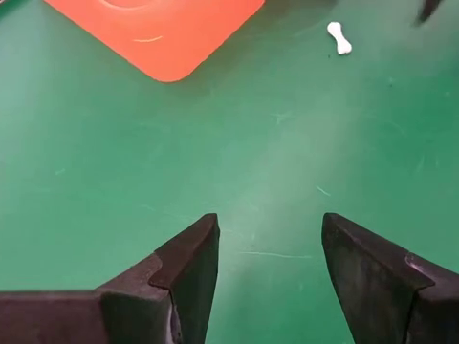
Query: what sideways move puts the gripper in line with the white bone-shaped stick at pixel (x=344, y=47)? Answer in millimetres.
Result: right 61 mm
Query: How far away along the pointing direction is the white bone-shaped stick at pixel (x=344, y=47) from the gripper fingertips? Answer in millimetres.
Result: ~134 mm
